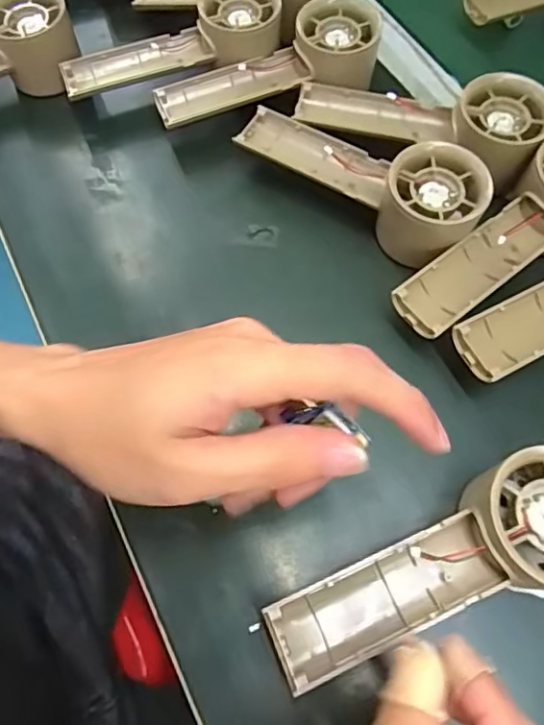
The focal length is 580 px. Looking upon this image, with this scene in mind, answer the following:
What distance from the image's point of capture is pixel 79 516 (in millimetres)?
499

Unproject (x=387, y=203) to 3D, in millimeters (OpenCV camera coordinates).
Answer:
(67, -94, 326)

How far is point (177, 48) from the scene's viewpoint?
0.383 m

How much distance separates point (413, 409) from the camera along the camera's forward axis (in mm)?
193

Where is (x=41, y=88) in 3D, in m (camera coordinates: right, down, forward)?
(-0.171, -0.204, 0.399)

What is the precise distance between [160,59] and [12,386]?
0.908ft

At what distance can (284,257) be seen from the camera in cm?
36.2

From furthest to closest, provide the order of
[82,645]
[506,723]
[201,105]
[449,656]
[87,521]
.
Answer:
[87,521], [82,645], [201,105], [449,656], [506,723]

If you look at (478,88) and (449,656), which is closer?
(449,656)

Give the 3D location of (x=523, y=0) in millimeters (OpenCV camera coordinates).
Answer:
(194, -280, 413)

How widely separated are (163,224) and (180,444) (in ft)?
0.720

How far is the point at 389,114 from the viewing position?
1.211 feet

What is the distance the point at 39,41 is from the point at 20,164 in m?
0.086

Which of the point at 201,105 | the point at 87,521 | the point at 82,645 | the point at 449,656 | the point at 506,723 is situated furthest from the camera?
the point at 87,521

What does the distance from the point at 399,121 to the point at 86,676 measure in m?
0.444

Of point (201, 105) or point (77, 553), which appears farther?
point (77, 553)

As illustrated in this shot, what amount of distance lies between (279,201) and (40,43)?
198 mm

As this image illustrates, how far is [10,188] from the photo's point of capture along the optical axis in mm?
382

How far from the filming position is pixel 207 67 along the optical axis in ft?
1.242

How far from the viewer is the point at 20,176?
387 millimetres

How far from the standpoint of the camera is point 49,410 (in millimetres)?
213

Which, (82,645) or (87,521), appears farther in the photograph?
(87,521)

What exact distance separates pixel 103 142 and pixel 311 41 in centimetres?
16.2
